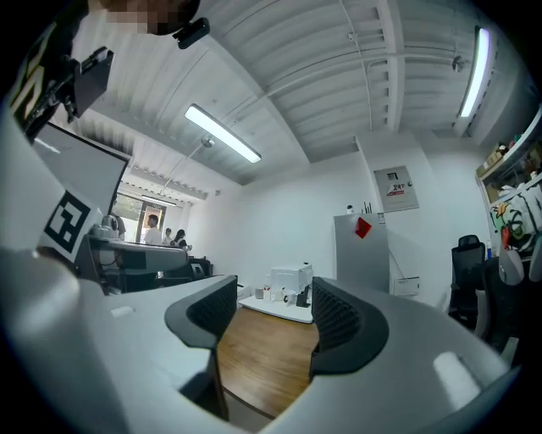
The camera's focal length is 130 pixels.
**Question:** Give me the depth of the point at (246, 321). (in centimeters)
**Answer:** I'd say 63.2cm.

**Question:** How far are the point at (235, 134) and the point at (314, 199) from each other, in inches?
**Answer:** The distance is about 57.0in.

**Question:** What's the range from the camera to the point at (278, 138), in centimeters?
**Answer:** Roughly 185.1cm.

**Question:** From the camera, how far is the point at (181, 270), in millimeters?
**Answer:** 605mm from the camera.

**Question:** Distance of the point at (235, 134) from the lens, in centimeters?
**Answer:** Close to 136.0cm.

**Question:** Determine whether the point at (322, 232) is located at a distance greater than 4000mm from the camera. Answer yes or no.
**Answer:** no

